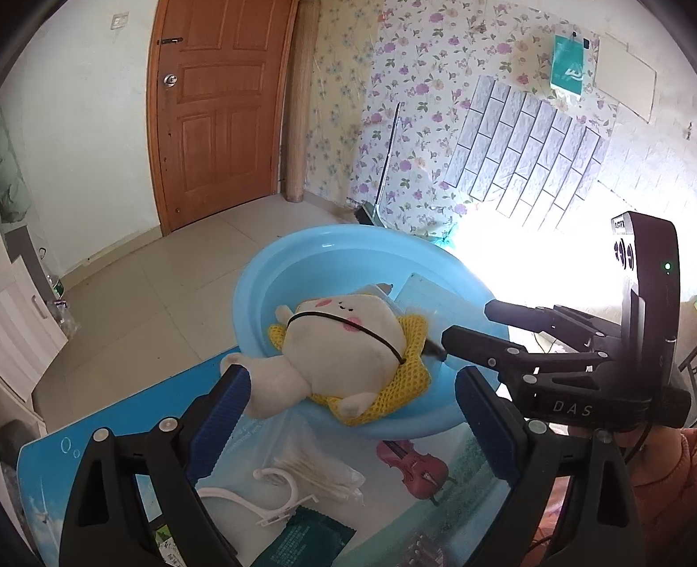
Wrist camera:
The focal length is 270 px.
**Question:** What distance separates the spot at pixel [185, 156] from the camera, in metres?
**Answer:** 1.178 metres

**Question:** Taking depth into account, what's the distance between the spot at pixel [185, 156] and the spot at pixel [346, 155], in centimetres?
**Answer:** 93.0 centimetres

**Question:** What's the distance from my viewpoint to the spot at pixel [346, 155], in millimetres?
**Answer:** 1480 millimetres

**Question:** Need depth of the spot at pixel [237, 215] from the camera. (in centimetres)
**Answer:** 157.5 centimetres

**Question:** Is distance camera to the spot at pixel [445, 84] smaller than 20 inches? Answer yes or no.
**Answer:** no

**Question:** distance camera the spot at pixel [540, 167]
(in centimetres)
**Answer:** 87.1 centimetres

